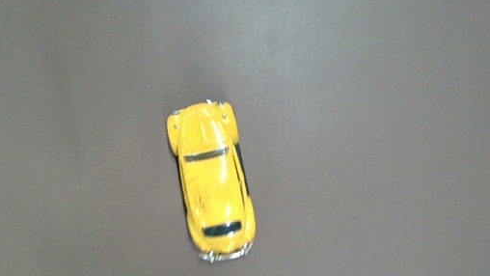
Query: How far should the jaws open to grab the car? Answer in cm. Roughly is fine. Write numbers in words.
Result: Four centimetres.
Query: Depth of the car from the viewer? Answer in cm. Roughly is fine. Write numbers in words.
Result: Twenty-four centimetres.
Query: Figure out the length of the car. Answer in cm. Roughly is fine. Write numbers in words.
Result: Ten centimetres.
